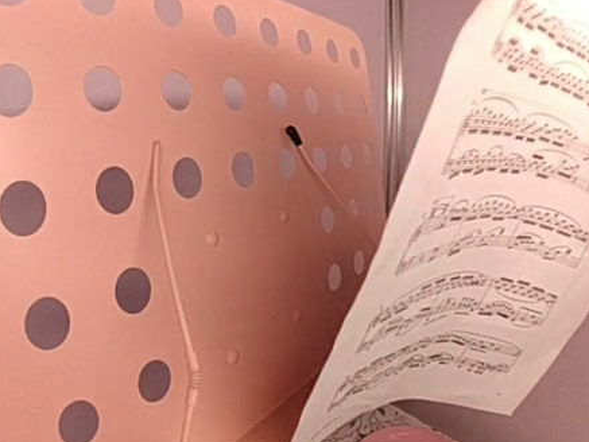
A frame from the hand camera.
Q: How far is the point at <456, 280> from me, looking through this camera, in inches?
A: Around 9.3 in
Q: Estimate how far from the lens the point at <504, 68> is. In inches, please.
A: Around 7.2 in
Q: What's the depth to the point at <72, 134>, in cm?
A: Around 16.1 cm
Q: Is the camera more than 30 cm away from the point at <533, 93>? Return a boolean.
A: False
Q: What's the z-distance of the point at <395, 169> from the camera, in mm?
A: Around 937 mm
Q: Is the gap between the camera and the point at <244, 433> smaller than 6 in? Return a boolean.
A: False
